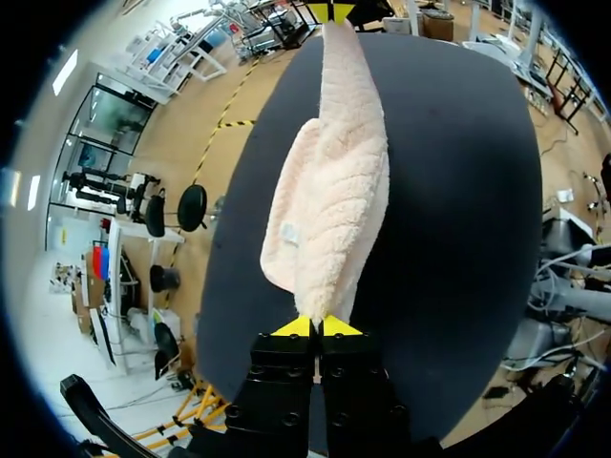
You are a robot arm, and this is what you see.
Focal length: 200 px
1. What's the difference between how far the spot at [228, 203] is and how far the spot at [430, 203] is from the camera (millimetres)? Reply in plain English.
Just about 150 mm.
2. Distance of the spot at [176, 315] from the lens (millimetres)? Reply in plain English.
Roughly 1521 mm from the viewpoint.
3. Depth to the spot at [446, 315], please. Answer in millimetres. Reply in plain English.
256 mm or so.
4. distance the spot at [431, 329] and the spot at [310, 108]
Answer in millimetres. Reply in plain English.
approx 494 mm
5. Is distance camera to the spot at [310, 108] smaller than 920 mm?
Yes
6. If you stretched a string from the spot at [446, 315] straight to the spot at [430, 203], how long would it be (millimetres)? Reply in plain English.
Estimated: 183 mm.
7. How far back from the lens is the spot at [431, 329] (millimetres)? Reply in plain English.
261 mm or so.
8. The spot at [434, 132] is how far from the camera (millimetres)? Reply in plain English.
Somewhere near 286 mm.
